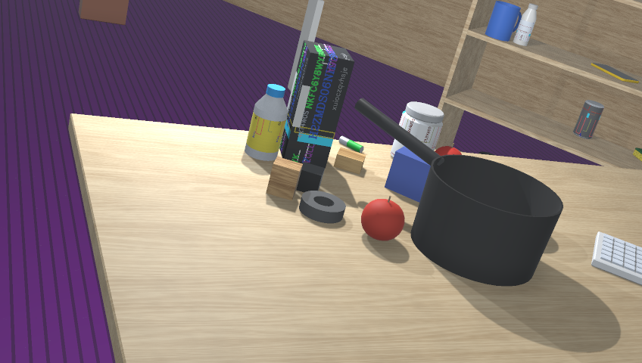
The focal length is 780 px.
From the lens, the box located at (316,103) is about 128.5 centimetres away.
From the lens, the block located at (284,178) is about 117.7 centimetres away.
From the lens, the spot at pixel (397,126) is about 122.4 centimetres away.
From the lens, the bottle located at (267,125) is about 127.8 centimetres away.
